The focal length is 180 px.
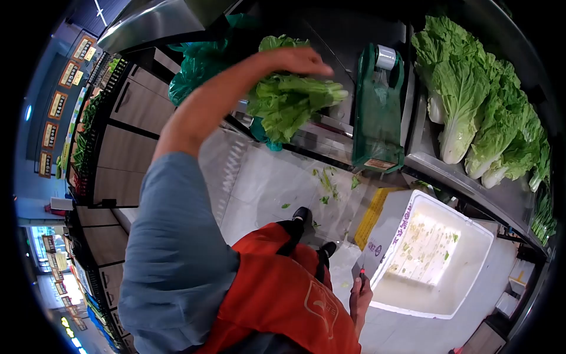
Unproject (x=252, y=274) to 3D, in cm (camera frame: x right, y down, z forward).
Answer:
(-4.9, 12.6, 21.0)

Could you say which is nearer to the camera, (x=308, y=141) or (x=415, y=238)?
(x=415, y=238)

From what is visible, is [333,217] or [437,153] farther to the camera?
[333,217]

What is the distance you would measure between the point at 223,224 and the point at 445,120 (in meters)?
1.378

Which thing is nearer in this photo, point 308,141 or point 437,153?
point 437,153

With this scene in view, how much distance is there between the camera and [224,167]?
1356mm

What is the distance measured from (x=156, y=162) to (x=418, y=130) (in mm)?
567

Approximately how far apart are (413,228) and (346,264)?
590 mm

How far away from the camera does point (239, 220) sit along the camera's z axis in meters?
1.257

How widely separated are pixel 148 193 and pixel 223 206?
1.190 m

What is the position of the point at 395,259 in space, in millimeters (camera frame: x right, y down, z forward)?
(534, 412, 737)

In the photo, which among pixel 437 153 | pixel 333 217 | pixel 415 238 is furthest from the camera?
pixel 333 217

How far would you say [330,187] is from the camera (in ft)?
4.048

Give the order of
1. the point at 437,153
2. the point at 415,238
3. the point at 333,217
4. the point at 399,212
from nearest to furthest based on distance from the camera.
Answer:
the point at 437,153 < the point at 399,212 < the point at 415,238 < the point at 333,217

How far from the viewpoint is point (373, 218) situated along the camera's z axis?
1.014 metres

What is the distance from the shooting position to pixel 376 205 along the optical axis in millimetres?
1061

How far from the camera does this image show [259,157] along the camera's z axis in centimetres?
133.6

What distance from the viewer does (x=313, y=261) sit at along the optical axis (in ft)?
1.625

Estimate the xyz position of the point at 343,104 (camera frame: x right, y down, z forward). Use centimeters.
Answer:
(14.5, -20.1, 45.1)

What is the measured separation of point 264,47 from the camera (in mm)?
382

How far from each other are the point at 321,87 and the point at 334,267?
1162mm

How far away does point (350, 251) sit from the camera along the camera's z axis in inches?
45.91

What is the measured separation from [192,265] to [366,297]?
46.7 cm
